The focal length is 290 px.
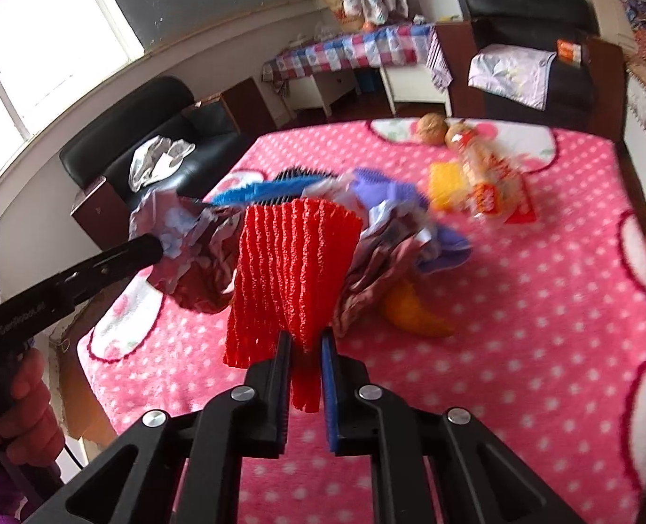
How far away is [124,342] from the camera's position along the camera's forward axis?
23.9 centimetres

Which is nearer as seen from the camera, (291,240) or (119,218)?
(291,240)

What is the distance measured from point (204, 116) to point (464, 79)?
4.053 feet

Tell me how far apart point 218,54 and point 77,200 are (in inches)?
51.53

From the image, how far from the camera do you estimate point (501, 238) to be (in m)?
0.187

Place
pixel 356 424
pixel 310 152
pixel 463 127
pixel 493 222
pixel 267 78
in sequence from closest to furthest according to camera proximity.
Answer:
pixel 356 424, pixel 493 222, pixel 463 127, pixel 310 152, pixel 267 78

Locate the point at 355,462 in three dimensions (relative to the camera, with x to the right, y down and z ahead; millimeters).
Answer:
(19, 104, 124)

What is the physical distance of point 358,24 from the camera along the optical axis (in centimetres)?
134.8

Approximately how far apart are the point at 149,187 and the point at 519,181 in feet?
4.171

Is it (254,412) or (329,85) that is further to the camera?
(329,85)

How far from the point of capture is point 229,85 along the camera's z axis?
1.608 m

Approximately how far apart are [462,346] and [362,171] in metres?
0.140

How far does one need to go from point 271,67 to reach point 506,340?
2.184 m

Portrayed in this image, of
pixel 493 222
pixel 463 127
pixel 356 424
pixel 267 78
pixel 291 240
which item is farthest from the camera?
pixel 267 78

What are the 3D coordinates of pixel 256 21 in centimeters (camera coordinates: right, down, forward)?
(-44.3, -174.1, 151.0)

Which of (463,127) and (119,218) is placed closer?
(463,127)

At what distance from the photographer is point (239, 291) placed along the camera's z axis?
0.141 meters

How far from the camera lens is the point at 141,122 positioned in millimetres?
1156

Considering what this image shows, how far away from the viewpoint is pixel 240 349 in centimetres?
13.7

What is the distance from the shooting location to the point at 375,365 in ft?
0.528

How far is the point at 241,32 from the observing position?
1477 mm

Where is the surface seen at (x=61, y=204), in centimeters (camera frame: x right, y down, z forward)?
(-135.6, -31.0, 102.7)

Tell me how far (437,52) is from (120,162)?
5.310 ft
